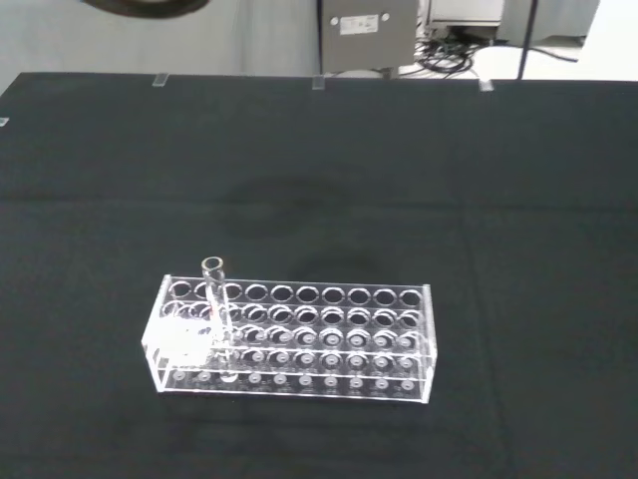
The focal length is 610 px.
Q1. Which is closer to the camera if you compare pixel (x=166, y=84) and the test tube at (x=215, y=311)?
A1. the test tube at (x=215, y=311)

Q2. What's the camera's distance to pixel (x=449, y=463)?
A2. approximately 0.516 m

Q3. Identify whichever of pixel (x=422, y=190) and the rack at (x=299, y=339) lies farther from the camera.
A3. pixel (x=422, y=190)

Q4. Check if pixel (x=69, y=68) is closer to camera than pixel (x=25, y=405). True or false?
A4. false

